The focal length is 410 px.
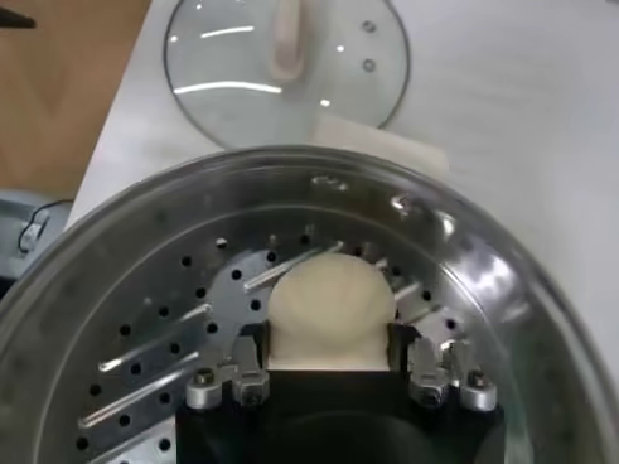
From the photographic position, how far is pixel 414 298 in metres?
0.26

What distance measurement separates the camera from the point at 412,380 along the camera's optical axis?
0.15 metres

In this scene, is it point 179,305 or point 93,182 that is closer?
point 179,305

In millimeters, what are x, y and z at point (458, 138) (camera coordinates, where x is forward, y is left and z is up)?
(465, -168, 106)

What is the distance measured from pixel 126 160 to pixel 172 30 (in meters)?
0.17

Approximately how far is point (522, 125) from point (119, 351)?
46.9cm

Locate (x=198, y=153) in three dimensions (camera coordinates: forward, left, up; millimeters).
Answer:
(446, 120, 85)

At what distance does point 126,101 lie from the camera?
459 mm

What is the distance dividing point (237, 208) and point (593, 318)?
382 millimetres

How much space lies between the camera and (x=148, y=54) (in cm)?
47.6

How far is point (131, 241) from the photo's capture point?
227 mm

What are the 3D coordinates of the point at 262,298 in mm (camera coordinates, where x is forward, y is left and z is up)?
(259, 29, -41)

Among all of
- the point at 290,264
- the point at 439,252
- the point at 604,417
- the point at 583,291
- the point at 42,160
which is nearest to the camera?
the point at 604,417

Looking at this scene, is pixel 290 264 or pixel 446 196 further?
pixel 290 264

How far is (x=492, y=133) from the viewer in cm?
47.0

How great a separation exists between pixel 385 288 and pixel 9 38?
1.58 metres

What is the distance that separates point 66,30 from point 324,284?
1498mm

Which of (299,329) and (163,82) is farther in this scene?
(163,82)

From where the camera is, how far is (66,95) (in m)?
1.27

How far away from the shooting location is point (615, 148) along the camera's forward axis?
1.557ft

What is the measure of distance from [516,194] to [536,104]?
0.402 feet

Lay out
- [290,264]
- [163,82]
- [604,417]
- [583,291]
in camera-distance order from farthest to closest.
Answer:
[163,82] > [583,291] > [290,264] > [604,417]

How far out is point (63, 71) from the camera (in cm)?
128.1
